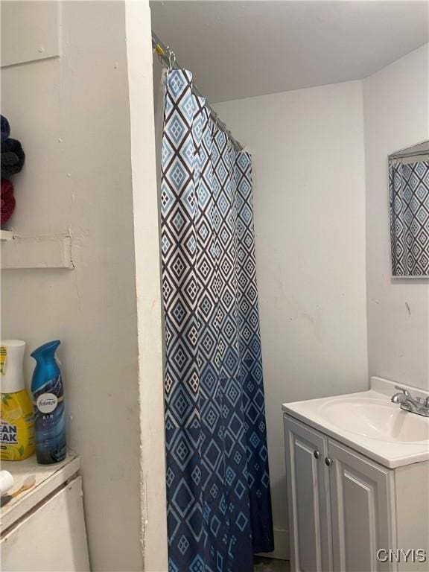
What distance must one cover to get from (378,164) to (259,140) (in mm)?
593

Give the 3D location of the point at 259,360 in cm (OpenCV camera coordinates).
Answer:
(21, 35, 191)

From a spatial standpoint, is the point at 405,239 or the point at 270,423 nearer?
the point at 405,239

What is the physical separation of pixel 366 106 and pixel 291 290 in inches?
37.3

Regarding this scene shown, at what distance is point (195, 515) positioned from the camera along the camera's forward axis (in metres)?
1.17

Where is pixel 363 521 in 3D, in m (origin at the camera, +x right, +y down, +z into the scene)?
(0.48, 0.76, 1.31)

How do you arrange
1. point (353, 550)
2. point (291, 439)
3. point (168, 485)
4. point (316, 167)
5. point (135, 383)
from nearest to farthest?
point (135, 383) → point (168, 485) → point (353, 550) → point (291, 439) → point (316, 167)

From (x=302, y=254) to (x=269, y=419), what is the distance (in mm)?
868

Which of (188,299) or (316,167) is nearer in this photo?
(188,299)

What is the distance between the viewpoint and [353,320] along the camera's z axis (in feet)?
6.58

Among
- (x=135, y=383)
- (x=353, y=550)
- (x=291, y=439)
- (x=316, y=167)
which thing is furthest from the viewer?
(x=316, y=167)

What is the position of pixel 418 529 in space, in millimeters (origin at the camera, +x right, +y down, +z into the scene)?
(617, 739, 1234)

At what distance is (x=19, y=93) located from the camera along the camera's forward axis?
2.69ft

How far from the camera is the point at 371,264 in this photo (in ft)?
6.43

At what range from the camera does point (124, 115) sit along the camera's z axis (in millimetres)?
771

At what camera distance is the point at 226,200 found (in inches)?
64.2

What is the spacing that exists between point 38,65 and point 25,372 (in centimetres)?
61

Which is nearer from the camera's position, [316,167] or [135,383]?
[135,383]

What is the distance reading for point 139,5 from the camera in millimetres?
814

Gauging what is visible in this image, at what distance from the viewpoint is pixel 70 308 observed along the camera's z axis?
2.63ft

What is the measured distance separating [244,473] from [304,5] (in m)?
1.70

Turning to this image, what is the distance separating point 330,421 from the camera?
1582 mm

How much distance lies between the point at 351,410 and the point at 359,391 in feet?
0.97
